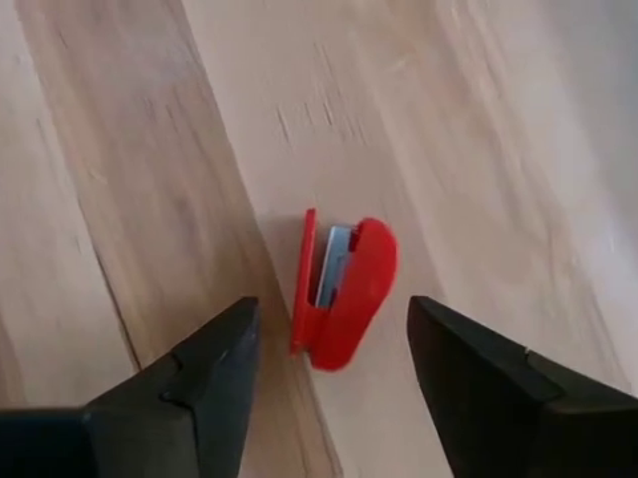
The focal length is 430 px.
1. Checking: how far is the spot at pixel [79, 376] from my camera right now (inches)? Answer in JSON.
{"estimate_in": 4.2}
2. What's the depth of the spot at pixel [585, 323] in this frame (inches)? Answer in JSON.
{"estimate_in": 4.9}
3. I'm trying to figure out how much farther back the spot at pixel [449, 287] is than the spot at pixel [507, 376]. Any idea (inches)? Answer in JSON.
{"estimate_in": 2.1}
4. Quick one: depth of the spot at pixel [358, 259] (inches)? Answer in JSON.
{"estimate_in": 4.0}
